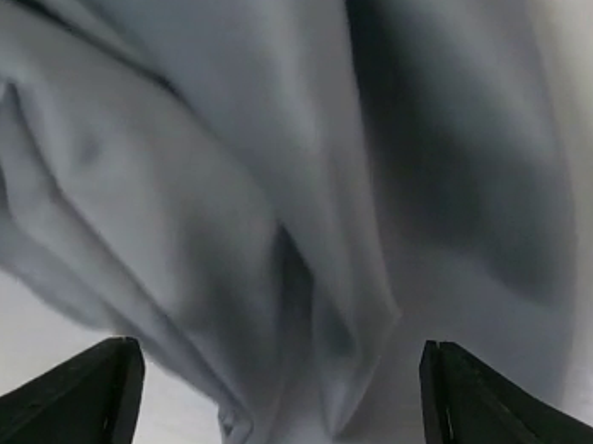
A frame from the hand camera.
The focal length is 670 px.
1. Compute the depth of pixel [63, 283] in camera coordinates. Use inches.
About 6.7 inches
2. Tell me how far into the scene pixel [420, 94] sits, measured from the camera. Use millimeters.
About 159 millimeters
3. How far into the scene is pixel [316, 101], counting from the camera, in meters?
About 0.133 meters
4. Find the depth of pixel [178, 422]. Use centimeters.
About 23.9 centimeters
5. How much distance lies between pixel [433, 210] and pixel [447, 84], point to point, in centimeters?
About 3.6 centimeters
